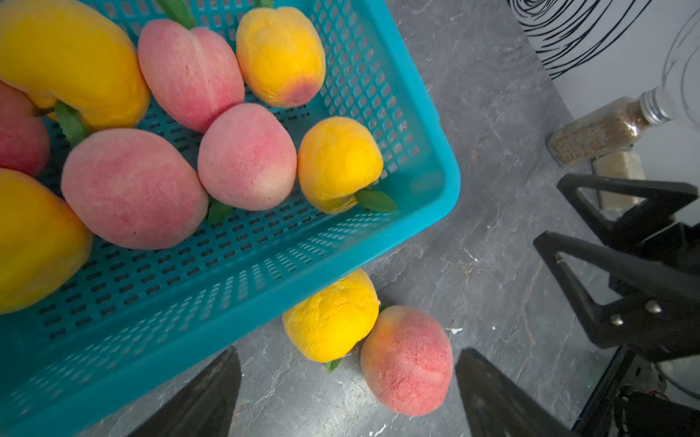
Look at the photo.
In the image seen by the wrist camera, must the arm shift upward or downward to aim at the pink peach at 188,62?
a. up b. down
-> a
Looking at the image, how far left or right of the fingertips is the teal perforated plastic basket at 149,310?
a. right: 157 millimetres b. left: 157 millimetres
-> b
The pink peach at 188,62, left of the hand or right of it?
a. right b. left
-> b
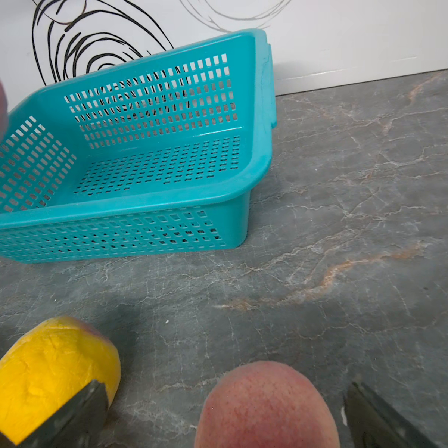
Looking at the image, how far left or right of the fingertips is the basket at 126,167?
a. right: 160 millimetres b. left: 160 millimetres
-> b
